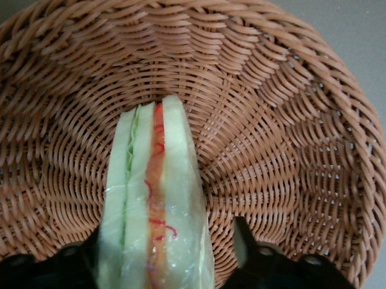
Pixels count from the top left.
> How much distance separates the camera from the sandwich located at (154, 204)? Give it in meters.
Its depth is about 0.119m.
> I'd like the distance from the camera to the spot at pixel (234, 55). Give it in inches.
Somewhere near 5.8in.
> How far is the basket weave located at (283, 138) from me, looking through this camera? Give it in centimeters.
Around 17.9cm.
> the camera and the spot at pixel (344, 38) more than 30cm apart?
No
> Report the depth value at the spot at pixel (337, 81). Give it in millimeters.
Estimated at 128mm.
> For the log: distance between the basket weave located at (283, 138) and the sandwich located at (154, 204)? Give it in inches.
About 4.5in apart.
